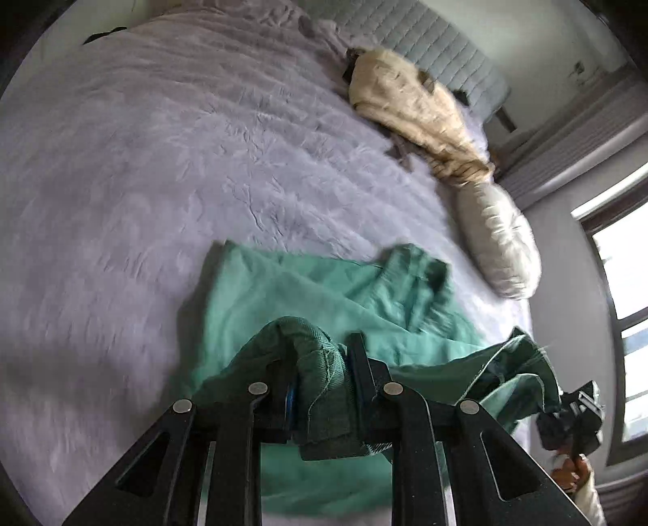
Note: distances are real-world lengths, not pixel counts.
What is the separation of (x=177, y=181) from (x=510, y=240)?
66.7 centimetres

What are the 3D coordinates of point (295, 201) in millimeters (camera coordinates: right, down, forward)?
(-39, -97, 324)

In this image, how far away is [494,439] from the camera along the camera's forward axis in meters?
0.046

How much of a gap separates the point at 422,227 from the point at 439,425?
0.450 metres

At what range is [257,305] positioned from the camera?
0.259 m

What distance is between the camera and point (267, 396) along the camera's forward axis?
0.240 feet

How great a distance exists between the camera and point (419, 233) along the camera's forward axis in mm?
445

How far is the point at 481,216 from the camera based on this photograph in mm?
491

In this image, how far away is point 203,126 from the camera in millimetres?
284

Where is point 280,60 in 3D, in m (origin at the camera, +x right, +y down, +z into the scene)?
(-0.101, -0.488, 0.411)

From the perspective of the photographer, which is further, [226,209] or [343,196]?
[343,196]

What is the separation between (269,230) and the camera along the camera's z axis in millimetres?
291

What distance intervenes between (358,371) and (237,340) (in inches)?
7.26

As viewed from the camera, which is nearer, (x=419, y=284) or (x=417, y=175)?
(x=419, y=284)

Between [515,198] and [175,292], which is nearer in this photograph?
[175,292]

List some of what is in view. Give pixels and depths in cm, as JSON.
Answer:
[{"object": "lavender bedspread", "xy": [161, 182], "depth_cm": 23.0}, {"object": "green garment", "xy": [307, 283], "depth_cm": 29.3}, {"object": "white pillow", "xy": [502, 242], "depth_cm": 47.5}]

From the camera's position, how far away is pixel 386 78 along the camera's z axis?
1.594 ft

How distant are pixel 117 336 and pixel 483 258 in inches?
26.47
